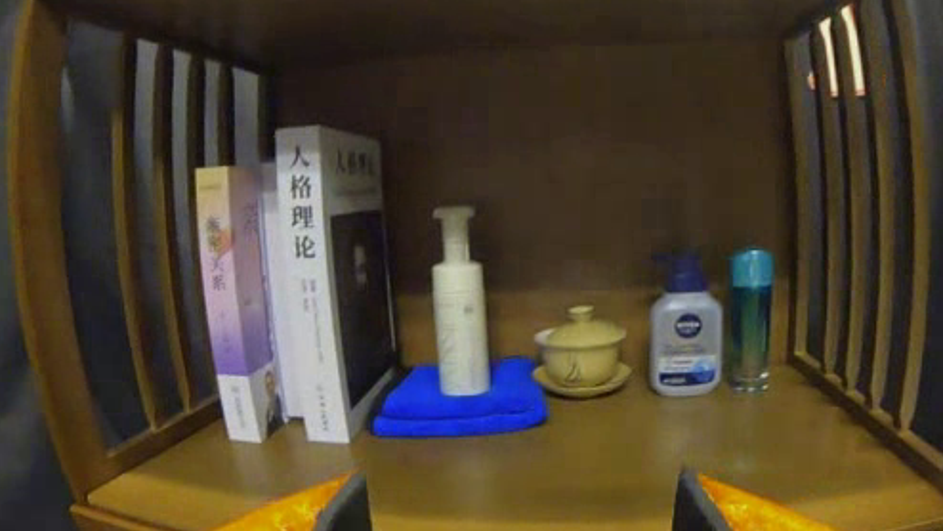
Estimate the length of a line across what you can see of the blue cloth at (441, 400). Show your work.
Actual span ~ 12.6 cm
Endpoints: (380, 406), (542, 392)
Span in pixels = sqrt((542 - 380)**2 + (406 - 392)**2) = 163 px
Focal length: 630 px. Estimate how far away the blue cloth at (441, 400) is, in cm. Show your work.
Depth = focal length * actual span / span in pixels = 630 * 12.6 / 163 = 48.7 cm
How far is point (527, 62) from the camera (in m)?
0.606
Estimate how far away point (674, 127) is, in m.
0.598
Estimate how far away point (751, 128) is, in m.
0.591
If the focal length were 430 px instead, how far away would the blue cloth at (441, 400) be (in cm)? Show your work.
Depth = focal length * actual span / span in pixels = 430 * 12.6 / 163 = 33.2 cm
